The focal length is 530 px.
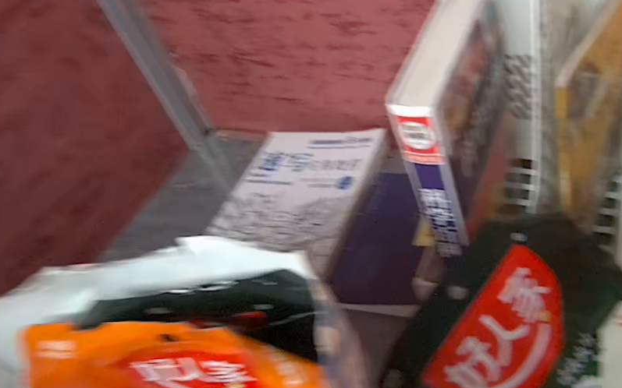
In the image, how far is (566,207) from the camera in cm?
39.2

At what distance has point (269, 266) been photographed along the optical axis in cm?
27.9

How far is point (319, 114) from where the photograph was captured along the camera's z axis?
77.7 centimetres

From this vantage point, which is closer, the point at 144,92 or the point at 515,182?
the point at 515,182

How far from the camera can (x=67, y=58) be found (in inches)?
30.51

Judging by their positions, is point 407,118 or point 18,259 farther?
point 18,259

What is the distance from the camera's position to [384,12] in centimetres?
59.2

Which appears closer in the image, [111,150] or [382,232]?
[382,232]

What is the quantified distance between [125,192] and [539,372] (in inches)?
28.10

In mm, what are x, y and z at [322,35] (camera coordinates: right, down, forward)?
(20, -189, 669)

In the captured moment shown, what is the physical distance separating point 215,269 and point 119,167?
24.22 inches

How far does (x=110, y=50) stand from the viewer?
81.9cm

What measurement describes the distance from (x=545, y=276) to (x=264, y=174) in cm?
48.8

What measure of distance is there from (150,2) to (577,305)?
0.70 meters

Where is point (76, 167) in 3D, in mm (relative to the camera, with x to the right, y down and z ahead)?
(-310, -37, 808)

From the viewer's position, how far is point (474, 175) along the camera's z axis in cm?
41.1

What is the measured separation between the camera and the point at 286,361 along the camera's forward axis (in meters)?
0.27

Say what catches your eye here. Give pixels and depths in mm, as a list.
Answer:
- dark green packet [507,355]: 297 mm
